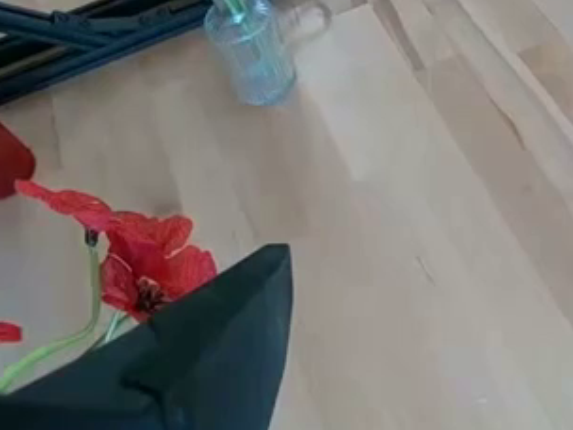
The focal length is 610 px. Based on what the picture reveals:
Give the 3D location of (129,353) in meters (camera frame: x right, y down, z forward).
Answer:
(-0.017, 0.015, 0.071)

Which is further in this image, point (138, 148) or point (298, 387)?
point (138, 148)

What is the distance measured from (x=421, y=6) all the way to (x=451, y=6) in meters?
0.030

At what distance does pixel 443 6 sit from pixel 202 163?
0.282 m

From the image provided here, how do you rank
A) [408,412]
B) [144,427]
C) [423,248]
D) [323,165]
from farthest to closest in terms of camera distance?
1. [323,165]
2. [423,248]
3. [408,412]
4. [144,427]

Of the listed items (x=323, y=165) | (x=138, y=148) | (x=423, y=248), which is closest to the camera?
(x=423, y=248)

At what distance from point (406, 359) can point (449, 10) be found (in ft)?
1.136

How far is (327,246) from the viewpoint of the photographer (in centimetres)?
49.8

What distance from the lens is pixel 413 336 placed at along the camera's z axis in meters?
0.445

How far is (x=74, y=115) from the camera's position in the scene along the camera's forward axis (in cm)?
63.9

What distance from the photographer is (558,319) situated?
42.2 cm

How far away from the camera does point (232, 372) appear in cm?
8.1

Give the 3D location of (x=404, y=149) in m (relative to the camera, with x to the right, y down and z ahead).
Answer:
(0.102, -0.056, 0.520)

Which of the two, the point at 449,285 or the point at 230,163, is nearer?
the point at 449,285

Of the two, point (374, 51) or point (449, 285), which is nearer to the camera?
point (449, 285)

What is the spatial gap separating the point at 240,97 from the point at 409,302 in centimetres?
25.8

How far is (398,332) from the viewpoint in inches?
17.71

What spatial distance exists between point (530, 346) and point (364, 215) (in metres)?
0.163

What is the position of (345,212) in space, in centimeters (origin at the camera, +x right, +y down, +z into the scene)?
(5.0, -0.3, 50.8)

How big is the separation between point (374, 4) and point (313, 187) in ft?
0.721

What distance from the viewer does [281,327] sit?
0.338 feet

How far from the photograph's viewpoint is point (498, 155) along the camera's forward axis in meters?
0.494

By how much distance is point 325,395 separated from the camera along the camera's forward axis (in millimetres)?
444
